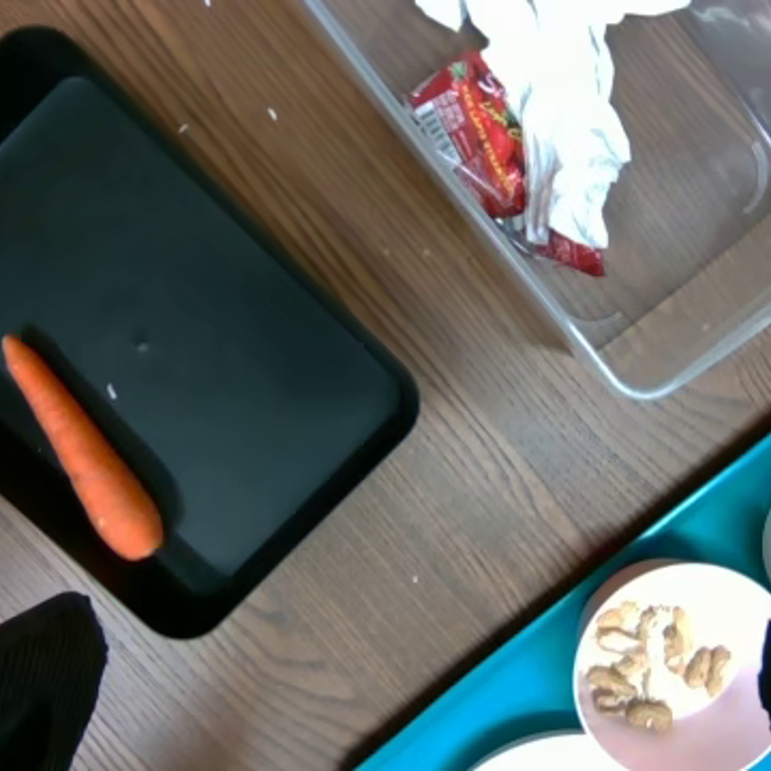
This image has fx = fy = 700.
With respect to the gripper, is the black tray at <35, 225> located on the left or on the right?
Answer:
Left
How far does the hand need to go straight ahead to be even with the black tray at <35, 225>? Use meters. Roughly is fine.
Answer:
0.30 m
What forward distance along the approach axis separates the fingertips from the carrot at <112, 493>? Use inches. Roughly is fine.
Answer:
9 in
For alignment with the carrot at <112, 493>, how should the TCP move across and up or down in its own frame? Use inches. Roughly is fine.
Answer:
7 in left, 5 in down
